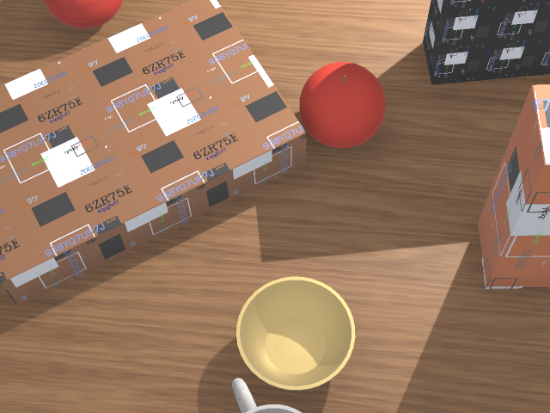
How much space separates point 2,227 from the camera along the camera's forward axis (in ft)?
2.71

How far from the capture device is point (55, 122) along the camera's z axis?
2.871 ft

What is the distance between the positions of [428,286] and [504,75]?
24.4 centimetres

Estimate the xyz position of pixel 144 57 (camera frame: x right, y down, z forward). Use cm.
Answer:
(-12.5, -14.3, 90.7)

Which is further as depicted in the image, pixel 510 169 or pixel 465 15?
pixel 465 15

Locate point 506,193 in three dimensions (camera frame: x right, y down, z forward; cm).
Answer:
(18.7, -1.1, 76.5)

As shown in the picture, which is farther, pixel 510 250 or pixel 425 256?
pixel 425 256

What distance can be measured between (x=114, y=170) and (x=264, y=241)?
0.15m

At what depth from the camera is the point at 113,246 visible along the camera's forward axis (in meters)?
0.85

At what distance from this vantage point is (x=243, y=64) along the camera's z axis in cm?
90.2

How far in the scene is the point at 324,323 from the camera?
83.3 centimetres

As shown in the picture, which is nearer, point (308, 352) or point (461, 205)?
point (308, 352)

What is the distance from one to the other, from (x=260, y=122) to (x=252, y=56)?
0.246 feet

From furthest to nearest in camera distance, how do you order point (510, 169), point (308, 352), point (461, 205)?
point (461, 205) > point (308, 352) > point (510, 169)

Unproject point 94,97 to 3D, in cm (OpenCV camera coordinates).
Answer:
(-17.0, -10.2, 88.7)

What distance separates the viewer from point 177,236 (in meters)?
0.88

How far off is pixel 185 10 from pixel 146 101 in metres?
0.11

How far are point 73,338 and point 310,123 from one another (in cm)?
29.1

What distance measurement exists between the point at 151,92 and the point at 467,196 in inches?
12.34

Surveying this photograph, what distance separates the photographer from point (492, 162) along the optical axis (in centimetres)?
91.3

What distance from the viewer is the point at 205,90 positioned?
88.8 centimetres

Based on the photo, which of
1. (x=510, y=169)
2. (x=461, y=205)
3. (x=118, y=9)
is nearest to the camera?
(x=510, y=169)

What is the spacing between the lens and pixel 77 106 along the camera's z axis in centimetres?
88.3
